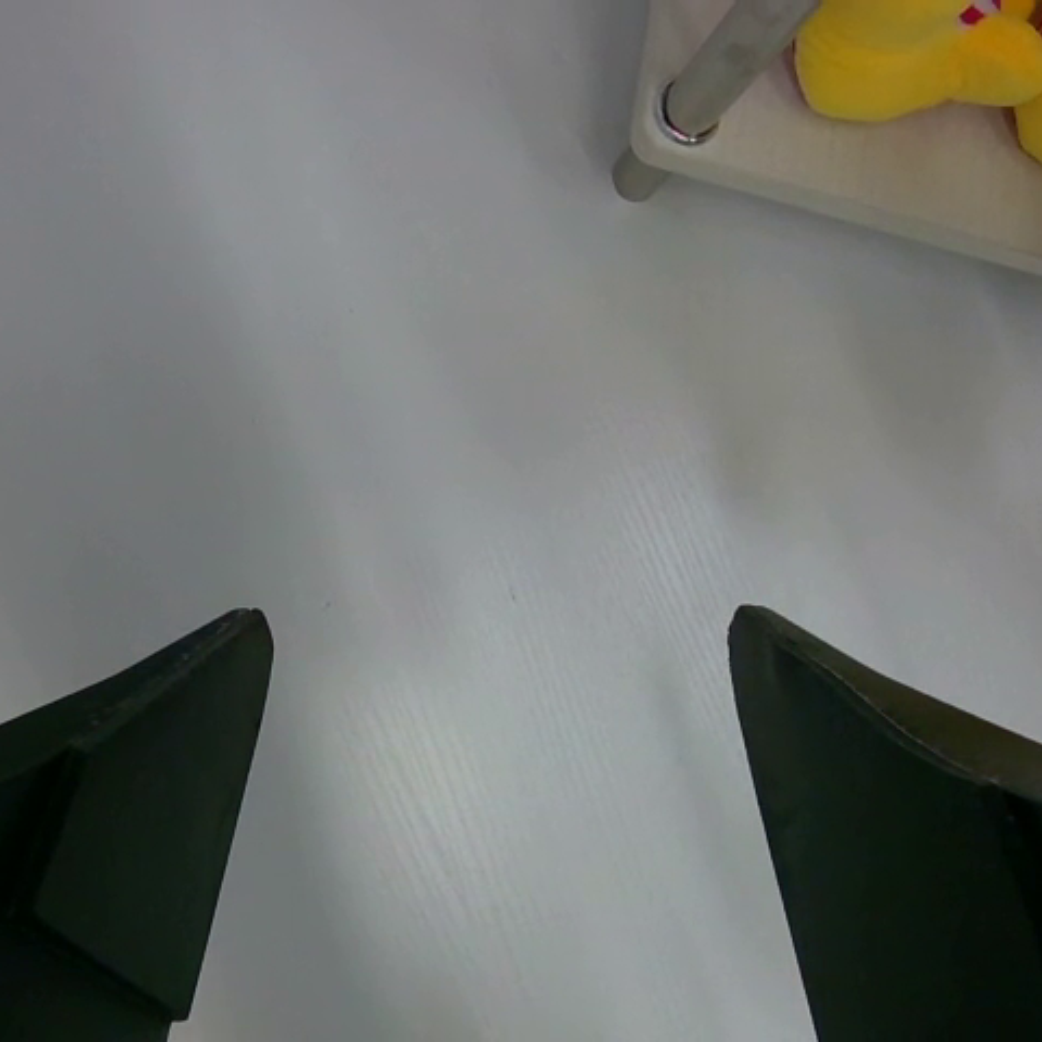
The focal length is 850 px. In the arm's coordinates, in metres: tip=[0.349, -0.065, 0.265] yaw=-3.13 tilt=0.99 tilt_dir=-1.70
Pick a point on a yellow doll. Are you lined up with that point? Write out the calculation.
Yellow doll: at (878, 59)
Going straight down, the gripper lands at: (394, 622)
Offset right in the picture: about 0.177 m
Offset up in the picture: about 0.216 m
Picture right, in the arm's axes = (cos(yaw), sin(yaw)) = (cos(-3.13), sin(-3.13)) = (-1.000, -0.012)
Picture up, in the arm's axes = (-sin(yaw), cos(yaw)) = (0.012, -1.000)
Move = offset right * picture right + offset up * picture up = 0.177 * (-1.000, -0.012) + 0.216 * (0.012, -1.000) = (-0.174, -0.218) m
Target = tip + move = (0.349, -0.065) + (-0.174, -0.218) = (0.175, -0.283) m
Length of the move = sqrt((-0.174)^2 + (-0.218)^2) = 0.279 m
Lined up (within 0.02 m)? 0.279 >= 0.02, so no
